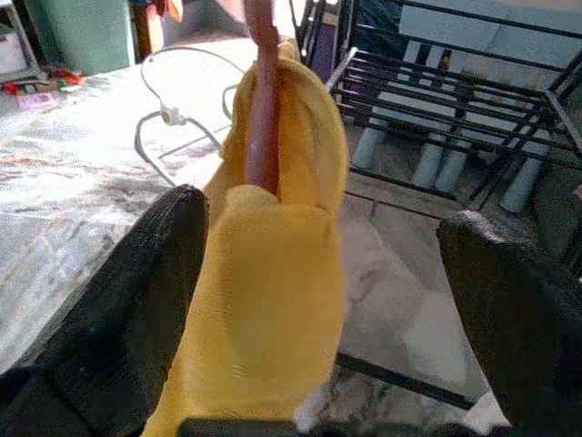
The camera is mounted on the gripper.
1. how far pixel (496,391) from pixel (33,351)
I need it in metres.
about 0.088 metres
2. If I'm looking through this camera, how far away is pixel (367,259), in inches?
about 43.0 inches
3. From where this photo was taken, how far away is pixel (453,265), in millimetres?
about 96 millimetres
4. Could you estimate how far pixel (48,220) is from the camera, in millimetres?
about 1074 millimetres
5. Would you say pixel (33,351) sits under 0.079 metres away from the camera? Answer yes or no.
yes
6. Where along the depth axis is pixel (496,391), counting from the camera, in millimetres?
about 78 millimetres
